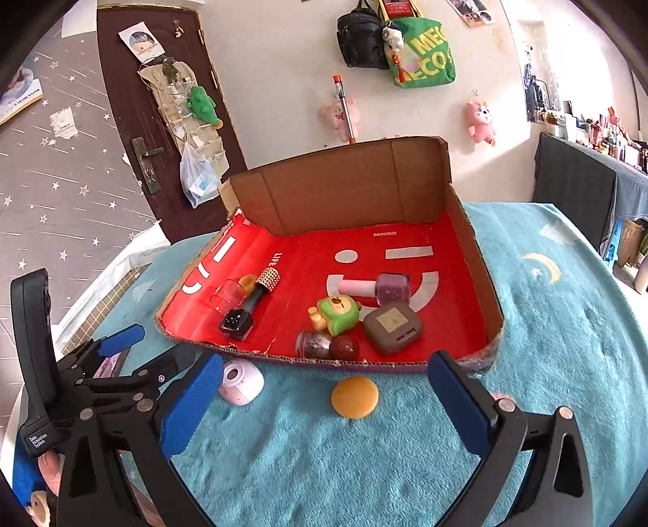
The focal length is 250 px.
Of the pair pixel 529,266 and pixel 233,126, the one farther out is pixel 233,126.
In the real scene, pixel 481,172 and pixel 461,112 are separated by 37.0 centimetres, point to point.
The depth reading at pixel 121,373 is 27.8 centimetres.
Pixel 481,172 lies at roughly 112.6 centimetres from the camera.
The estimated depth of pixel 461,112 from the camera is 94.1 centimetres.
